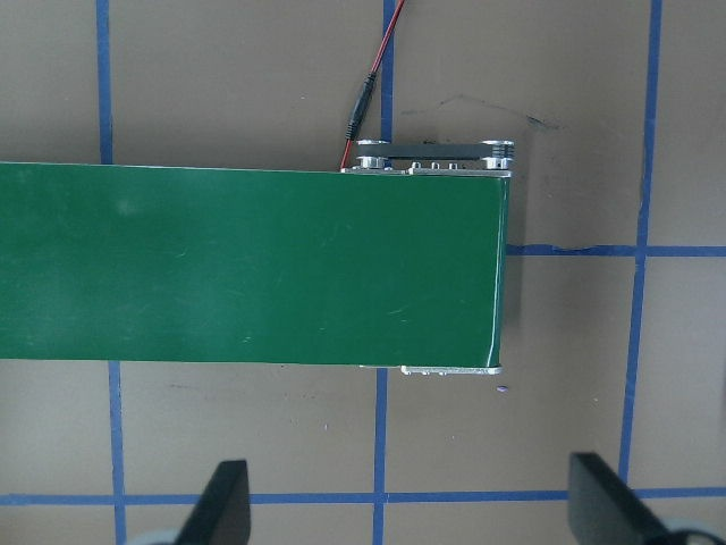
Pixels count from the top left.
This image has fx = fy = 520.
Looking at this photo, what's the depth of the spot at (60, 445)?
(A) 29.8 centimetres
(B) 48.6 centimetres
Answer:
B
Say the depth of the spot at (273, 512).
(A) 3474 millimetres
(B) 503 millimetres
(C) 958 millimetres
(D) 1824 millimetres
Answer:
B
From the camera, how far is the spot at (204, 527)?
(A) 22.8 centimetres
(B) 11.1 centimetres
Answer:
B
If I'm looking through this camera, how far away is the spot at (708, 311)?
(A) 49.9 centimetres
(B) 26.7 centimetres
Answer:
A
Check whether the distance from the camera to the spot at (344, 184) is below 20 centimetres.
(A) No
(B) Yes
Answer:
A
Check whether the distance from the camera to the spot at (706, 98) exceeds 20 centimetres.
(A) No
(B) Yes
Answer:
B
